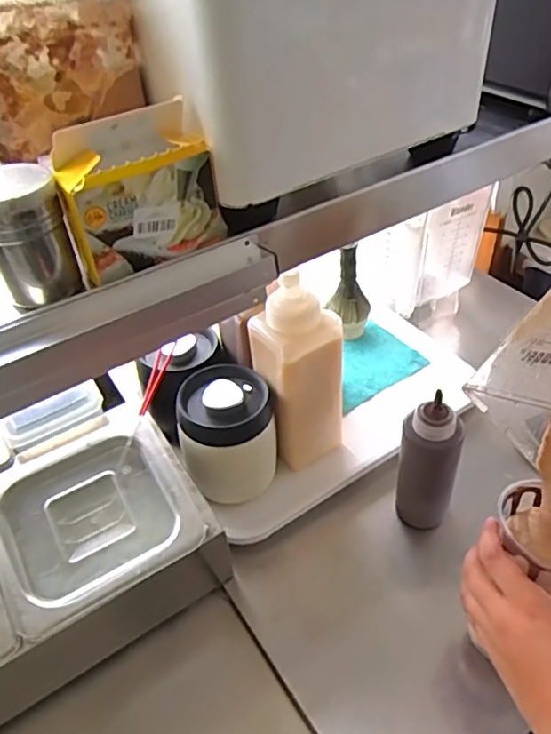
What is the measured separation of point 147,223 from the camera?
1.204 ft

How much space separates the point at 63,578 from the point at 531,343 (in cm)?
43.3

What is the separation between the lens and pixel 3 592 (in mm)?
484

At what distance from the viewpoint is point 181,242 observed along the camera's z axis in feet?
1.281

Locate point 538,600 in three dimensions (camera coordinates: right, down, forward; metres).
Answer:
(0.187, 0.166, 0.408)

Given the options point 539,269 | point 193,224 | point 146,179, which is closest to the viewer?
point 146,179

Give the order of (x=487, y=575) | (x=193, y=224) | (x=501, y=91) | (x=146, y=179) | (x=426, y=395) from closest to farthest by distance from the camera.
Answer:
(x=146, y=179) → (x=193, y=224) → (x=487, y=575) → (x=501, y=91) → (x=426, y=395)

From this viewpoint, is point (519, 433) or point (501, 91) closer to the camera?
point (519, 433)

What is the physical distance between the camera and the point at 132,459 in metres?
0.577

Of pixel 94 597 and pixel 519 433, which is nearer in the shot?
pixel 519 433

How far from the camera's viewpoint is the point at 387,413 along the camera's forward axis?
2.409ft

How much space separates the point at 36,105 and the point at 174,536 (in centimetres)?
36.1

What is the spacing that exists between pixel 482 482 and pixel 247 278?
0.404 metres

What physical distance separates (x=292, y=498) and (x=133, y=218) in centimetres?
40.2

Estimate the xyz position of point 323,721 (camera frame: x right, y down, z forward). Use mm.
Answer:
(42, 308, 498)

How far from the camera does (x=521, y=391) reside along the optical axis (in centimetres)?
33.9

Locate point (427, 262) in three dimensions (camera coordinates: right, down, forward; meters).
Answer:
(0.220, -0.151, 0.825)

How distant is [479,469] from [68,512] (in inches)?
17.40

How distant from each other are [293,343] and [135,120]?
27.1 centimetres

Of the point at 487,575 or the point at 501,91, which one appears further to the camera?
the point at 501,91

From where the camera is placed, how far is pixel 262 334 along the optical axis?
0.592 meters

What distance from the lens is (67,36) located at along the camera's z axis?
0.354 m

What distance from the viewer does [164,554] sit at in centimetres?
51.3
